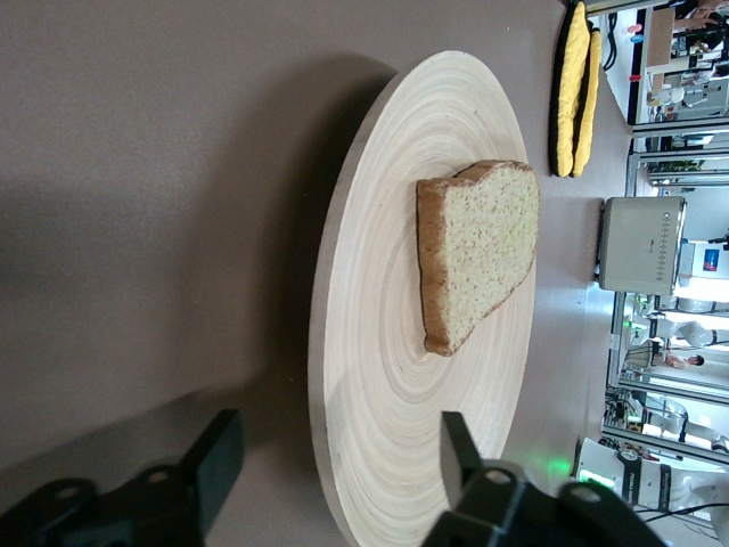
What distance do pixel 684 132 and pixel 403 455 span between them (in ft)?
6.028

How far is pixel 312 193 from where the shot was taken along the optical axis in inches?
8.70

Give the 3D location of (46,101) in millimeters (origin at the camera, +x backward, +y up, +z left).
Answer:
(-124, 50, 91)

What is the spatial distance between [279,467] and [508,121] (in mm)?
283

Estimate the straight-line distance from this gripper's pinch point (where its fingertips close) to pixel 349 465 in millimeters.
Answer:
55

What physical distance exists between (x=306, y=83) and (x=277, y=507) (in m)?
0.207

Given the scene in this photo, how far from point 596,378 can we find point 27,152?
1604 millimetres

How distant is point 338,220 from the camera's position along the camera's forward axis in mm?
167

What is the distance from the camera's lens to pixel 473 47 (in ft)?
1.214

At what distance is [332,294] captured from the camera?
6.47 inches

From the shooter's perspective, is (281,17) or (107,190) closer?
(107,190)

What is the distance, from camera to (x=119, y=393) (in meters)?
0.148

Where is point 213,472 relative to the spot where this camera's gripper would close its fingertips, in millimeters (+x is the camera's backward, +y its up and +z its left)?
(36, 5, 35)

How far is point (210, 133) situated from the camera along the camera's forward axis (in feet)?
0.552

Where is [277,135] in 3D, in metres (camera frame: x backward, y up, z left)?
(-0.197, 0.064, 0.041)

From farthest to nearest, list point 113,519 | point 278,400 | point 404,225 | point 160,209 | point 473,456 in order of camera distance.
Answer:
1. point 404,225
2. point 278,400
3. point 160,209
4. point 473,456
5. point 113,519

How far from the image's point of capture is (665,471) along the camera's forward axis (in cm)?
109.0

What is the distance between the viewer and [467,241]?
29.8 centimetres

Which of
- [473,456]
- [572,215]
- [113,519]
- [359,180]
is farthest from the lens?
[572,215]

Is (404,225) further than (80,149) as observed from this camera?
Yes

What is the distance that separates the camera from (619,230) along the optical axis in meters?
1.157

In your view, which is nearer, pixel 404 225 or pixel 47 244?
pixel 47 244

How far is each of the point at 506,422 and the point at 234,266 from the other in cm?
31.3

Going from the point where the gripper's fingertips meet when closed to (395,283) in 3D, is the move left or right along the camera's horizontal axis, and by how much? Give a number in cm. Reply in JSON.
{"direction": "right", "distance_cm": 2.7}

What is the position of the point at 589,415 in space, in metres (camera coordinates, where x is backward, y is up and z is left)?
(-1.364, -0.426, -0.689)

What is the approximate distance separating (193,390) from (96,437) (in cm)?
3.6

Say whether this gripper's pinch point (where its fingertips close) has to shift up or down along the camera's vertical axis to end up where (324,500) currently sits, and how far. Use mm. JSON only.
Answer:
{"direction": "down", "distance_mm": 65}
